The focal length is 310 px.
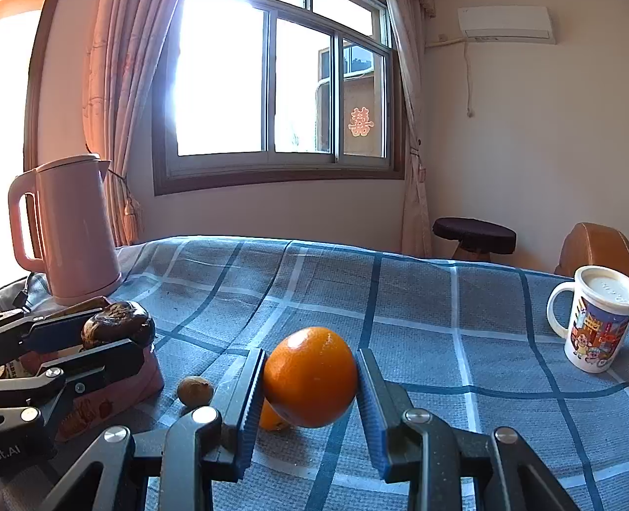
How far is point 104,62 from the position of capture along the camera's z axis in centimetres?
71.7

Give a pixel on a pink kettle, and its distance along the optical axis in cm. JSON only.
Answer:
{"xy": [70, 230], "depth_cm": 35.2}

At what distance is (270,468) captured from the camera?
0.158 metres

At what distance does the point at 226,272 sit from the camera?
16.38 inches

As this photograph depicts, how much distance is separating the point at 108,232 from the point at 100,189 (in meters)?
0.074

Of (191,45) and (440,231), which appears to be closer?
(191,45)

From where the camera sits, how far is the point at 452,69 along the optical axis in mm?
1983

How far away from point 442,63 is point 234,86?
1.811 metres

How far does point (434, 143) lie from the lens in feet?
7.490

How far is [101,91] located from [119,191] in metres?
0.387

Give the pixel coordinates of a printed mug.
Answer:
(599,321)

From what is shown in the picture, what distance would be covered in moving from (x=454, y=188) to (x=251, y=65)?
1.771 metres

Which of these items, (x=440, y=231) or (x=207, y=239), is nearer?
(x=207, y=239)

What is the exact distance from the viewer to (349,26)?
5.291ft

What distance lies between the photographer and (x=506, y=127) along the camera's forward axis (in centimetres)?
181.6

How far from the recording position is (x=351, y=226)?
196.5 cm

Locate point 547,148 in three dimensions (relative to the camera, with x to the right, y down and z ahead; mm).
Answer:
(1672, -812, 1620)

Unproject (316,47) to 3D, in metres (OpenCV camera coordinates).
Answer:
(0.020, -1.302, 1.578)

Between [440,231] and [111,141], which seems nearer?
[111,141]
